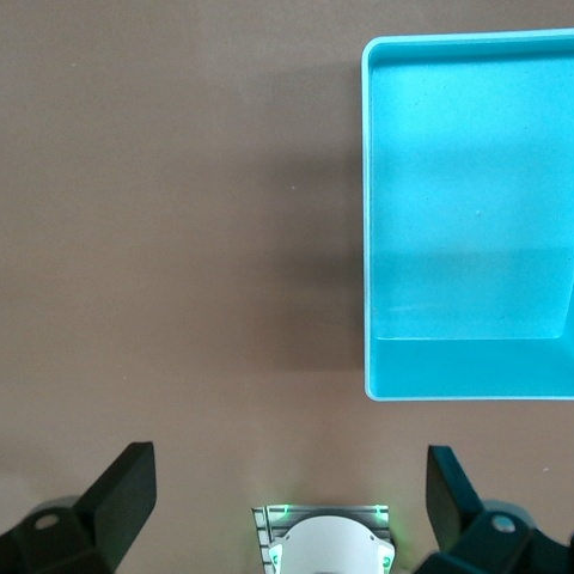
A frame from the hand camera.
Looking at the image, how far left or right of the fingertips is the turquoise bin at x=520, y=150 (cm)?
20.3 centimetres right
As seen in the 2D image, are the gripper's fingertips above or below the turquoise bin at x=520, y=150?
below
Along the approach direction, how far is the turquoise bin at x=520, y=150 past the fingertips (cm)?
30.2 centimetres
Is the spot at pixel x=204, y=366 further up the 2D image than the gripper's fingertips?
yes
